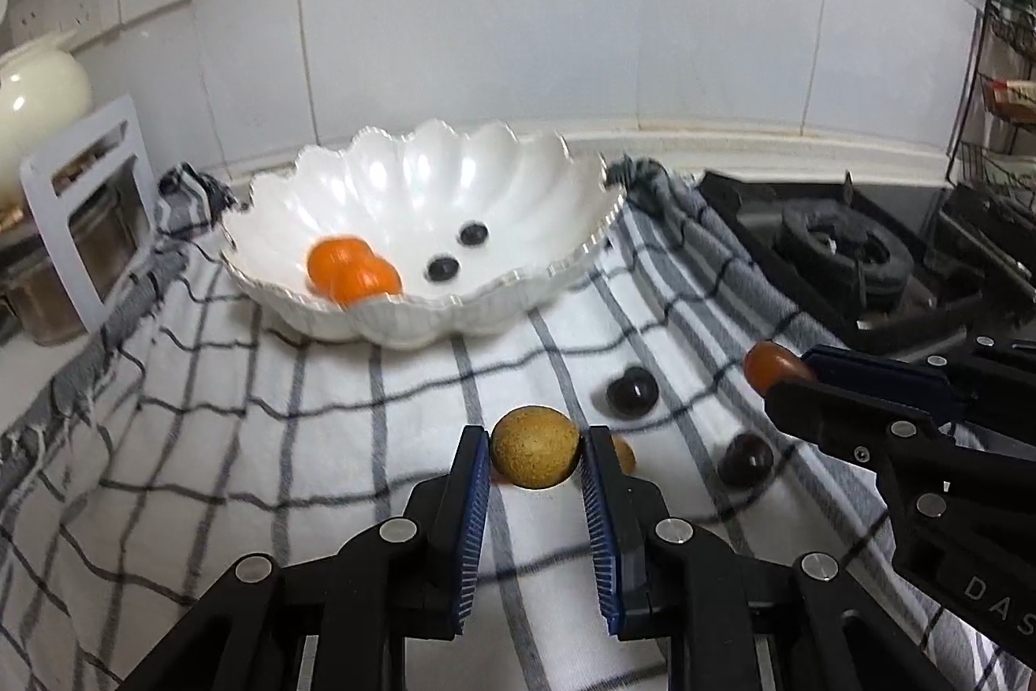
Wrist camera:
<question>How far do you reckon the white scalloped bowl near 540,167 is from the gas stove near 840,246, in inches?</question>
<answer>about 10.1 in</answer>
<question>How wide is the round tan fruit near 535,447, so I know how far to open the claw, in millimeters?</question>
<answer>about 21 mm</answer>
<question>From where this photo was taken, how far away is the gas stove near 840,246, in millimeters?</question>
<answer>about 316 mm</answer>
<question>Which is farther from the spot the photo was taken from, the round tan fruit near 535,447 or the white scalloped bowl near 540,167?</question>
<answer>the white scalloped bowl</answer>
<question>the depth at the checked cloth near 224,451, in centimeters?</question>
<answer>about 22.0 cm</answer>
